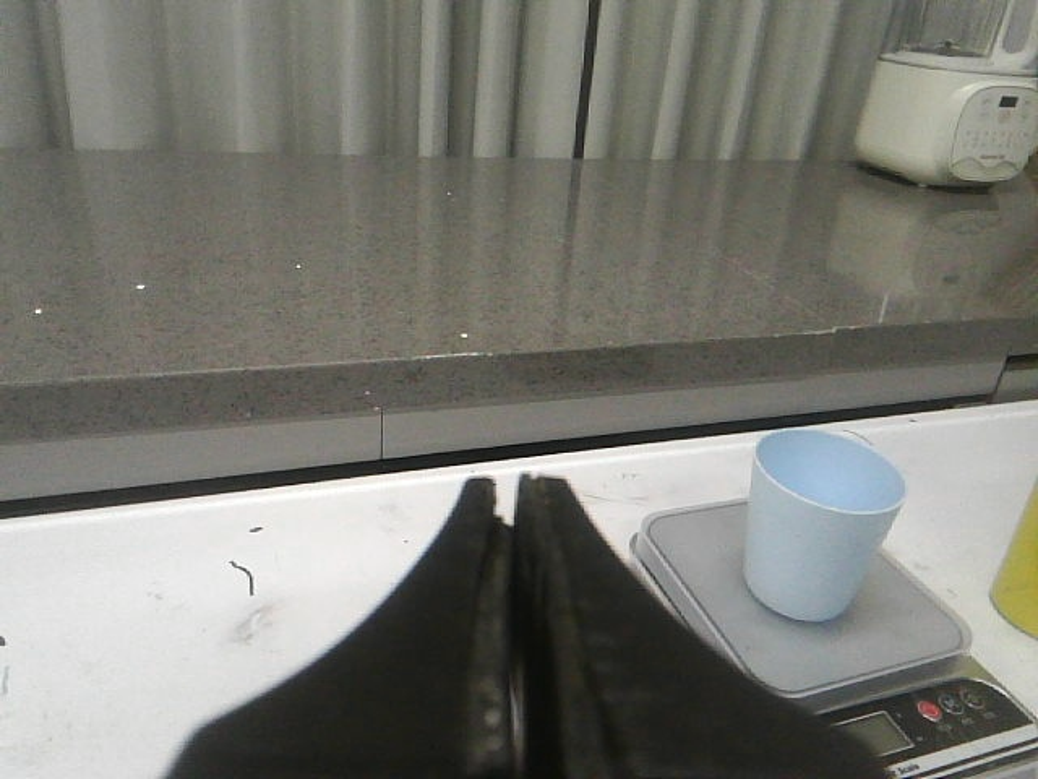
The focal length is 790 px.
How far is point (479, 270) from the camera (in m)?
0.733
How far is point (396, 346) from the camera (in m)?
0.572
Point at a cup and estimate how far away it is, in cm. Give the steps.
Location: (813, 482)
Endpoints: (805, 621), (836, 433)
Size in pixels = sqrt((836 - 805)^2 + (621 - 433)^2) = 191 px
Actual size: about 10.2 cm
Distance = focal length * actual size / size in pixels = 790 * 10.2 / 191 = 42.2 cm
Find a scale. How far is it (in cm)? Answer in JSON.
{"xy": [887, 672], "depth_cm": 40.5}
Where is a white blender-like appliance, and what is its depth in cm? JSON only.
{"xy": [949, 117], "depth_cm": 112.9}
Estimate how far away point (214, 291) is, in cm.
64.1
